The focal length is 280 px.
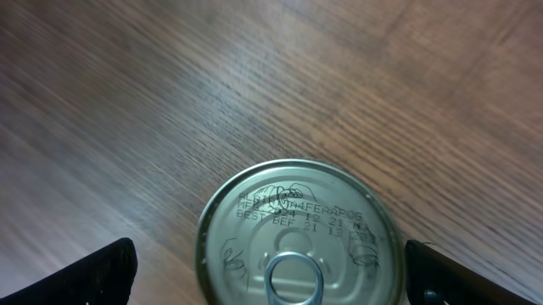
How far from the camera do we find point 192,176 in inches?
5.50

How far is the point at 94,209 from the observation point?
15.1cm

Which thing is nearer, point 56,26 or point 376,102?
point 376,102

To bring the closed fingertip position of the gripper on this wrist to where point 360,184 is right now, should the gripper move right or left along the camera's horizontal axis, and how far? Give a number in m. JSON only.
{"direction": "right", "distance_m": 0.041}

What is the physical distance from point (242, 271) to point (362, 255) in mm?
58

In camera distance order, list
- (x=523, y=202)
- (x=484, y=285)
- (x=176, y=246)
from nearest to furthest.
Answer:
(x=484, y=285) < (x=523, y=202) < (x=176, y=246)

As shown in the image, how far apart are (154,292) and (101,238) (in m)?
0.042

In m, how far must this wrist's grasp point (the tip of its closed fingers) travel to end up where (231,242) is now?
0.047

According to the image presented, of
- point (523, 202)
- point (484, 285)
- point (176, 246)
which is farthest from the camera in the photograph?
point (176, 246)

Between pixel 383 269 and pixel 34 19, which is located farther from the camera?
pixel 34 19

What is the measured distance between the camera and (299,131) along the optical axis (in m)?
0.129

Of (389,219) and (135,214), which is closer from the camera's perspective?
(389,219)

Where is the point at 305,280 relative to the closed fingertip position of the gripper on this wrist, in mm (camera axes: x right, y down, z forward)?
(17, 26, 35)

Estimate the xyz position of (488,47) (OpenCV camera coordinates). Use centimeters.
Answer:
(9.1, -4.3, 11.3)

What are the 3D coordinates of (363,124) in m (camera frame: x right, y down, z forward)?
(0.042, -0.012, 0.123)

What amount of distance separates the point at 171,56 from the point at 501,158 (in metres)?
0.158

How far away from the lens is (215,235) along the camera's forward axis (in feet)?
0.452

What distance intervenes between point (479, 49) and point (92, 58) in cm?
18.8

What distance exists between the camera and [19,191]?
6.34 inches

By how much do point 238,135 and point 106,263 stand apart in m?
0.076

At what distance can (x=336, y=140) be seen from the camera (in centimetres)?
12.6

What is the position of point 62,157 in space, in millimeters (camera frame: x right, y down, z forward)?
(-117, 3, 155)

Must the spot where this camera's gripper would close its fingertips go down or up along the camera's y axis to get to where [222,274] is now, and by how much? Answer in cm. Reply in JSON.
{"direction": "down", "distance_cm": 2.7}

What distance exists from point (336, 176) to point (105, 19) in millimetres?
147

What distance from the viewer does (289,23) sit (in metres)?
0.129

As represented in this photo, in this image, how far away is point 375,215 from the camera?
0.123 m

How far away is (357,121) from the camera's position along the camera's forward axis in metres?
0.124
